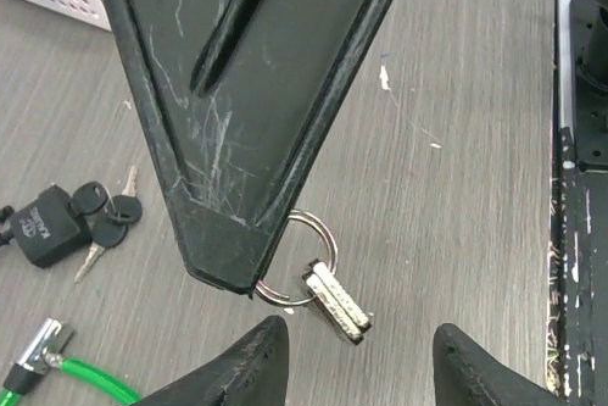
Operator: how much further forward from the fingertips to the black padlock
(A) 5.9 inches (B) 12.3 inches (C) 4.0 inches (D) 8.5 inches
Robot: (D) 8.5 inches
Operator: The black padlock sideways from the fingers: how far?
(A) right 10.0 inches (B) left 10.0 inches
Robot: (B) left 10.0 inches
